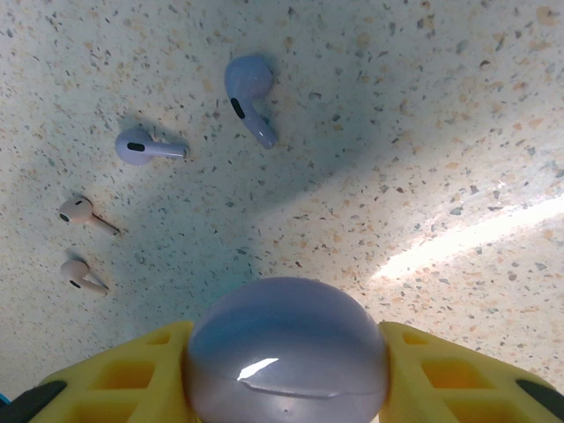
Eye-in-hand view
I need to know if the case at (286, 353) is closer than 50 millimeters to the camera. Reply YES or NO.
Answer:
NO
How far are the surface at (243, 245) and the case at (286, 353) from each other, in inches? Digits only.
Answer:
4.0
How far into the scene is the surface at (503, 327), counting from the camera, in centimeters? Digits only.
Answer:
14.1
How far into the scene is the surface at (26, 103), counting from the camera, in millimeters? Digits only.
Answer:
172
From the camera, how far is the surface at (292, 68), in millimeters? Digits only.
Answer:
118
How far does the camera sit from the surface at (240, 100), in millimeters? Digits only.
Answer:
116
